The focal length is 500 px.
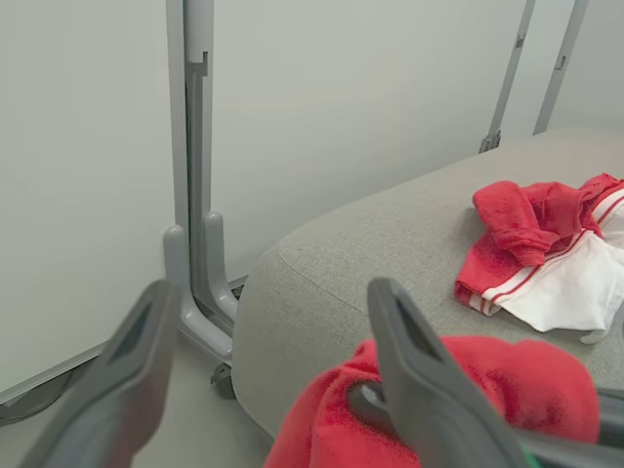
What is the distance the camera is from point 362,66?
99.8 centimetres

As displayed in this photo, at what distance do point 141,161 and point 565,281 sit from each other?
552mm

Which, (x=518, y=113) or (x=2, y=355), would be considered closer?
(x=2, y=355)

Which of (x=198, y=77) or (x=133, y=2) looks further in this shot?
(x=198, y=77)

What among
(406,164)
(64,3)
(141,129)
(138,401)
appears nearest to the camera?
(138,401)

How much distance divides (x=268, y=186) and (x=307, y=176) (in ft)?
0.351

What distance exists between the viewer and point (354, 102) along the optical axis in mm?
1029

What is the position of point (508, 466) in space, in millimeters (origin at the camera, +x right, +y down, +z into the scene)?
(25, 29, 62)

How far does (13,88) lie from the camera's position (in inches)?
21.54

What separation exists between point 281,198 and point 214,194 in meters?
0.173

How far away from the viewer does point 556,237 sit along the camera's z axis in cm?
48.6

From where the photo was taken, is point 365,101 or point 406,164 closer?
point 365,101

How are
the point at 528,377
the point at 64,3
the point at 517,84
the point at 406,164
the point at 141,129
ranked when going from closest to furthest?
the point at 528,377
the point at 64,3
the point at 141,129
the point at 406,164
the point at 517,84

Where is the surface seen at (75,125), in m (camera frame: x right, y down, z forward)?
(-0.293, -0.135, 0.614)

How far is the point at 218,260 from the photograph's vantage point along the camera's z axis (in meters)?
0.891

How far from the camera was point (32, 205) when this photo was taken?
1.998ft

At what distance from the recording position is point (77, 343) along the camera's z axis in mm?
739

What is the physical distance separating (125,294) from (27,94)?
33.3 centimetres

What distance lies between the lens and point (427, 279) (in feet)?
1.651

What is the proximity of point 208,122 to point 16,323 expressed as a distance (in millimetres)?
395

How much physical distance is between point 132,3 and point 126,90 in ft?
0.344

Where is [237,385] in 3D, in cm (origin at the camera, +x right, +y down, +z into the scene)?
(-9.7, 19.7, 64.0)

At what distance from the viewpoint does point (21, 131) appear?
567 millimetres
